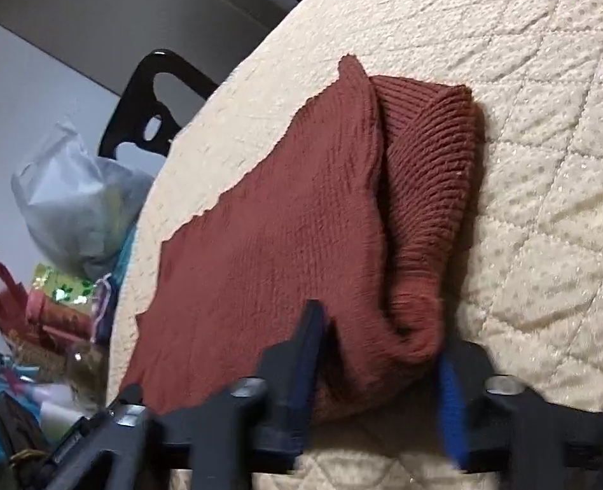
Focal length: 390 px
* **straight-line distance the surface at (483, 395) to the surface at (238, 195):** 0.241 metres.
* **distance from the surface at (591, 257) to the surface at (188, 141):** 0.652 metres.
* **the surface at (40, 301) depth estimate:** 0.725 metres.
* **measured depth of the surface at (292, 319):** 0.157 metres.
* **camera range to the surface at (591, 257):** 0.085 metres.
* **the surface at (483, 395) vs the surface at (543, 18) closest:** The surface at (483, 395).
